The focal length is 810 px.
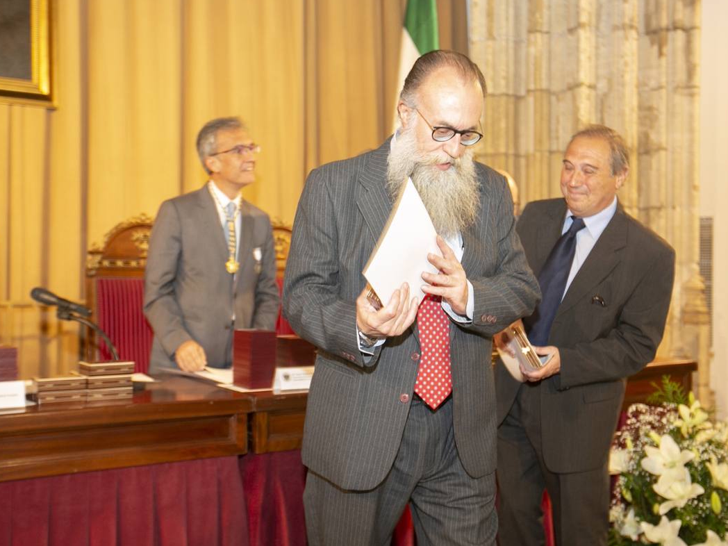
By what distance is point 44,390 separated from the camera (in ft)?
8.21

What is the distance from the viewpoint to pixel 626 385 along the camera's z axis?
347 centimetres

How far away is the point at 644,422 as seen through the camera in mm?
3402

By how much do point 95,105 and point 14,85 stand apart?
0.47 m

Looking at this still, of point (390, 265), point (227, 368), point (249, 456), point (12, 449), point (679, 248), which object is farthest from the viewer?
point (679, 248)

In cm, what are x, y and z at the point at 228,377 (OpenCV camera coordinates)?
(-51, 39, 308)

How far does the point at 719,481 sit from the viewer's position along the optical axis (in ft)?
9.77

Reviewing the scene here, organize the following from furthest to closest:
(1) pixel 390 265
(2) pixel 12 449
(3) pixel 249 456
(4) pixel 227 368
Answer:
(4) pixel 227 368 → (3) pixel 249 456 → (2) pixel 12 449 → (1) pixel 390 265

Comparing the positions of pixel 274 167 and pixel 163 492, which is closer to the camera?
pixel 163 492

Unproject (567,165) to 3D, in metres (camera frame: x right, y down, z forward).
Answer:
(0.74, -0.39, 2.92)

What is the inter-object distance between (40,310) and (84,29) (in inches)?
68.9

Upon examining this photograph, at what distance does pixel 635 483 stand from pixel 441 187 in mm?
1845

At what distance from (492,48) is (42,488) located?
4391mm

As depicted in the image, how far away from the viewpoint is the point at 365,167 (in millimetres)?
2045

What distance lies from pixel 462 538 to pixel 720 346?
4632 millimetres

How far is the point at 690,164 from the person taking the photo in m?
5.33

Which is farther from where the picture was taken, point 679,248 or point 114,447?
point 679,248

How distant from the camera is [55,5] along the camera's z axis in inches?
193

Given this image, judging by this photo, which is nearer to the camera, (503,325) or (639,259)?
(503,325)

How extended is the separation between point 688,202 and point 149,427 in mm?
4062

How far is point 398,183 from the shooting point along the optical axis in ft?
6.51

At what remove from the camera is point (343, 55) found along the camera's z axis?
595 centimetres

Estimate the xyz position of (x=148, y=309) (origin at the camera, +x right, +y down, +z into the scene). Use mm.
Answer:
(-939, 159, 3566)
